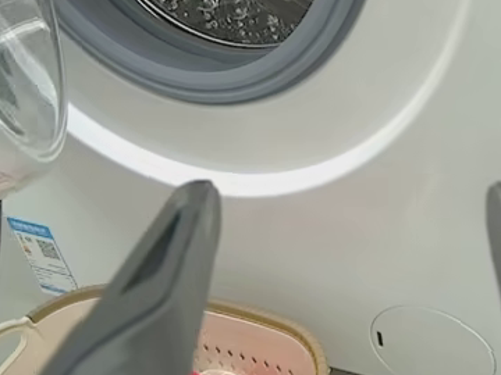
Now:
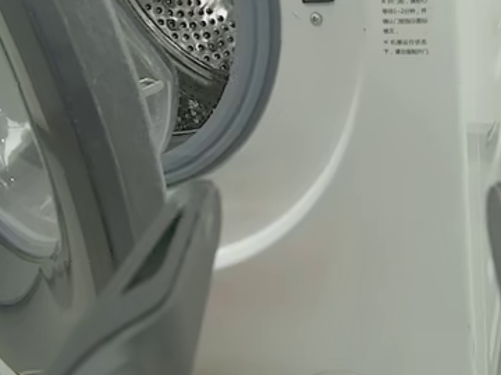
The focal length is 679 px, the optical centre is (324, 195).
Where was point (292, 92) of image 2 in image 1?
[390, 1]
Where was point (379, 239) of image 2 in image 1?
[473, 169]
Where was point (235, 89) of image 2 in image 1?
out of view
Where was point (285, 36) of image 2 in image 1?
out of view
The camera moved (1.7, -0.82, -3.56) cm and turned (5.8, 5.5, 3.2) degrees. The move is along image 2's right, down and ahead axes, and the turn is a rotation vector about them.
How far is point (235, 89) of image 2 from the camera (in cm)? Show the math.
Match in image 1: out of view, so can't triangulate
Depth by eye ≈ 51.3 cm
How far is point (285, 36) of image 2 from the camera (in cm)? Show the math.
Match in image 1: out of view, so can't triangulate
Depth by eye ≈ 48.3 cm
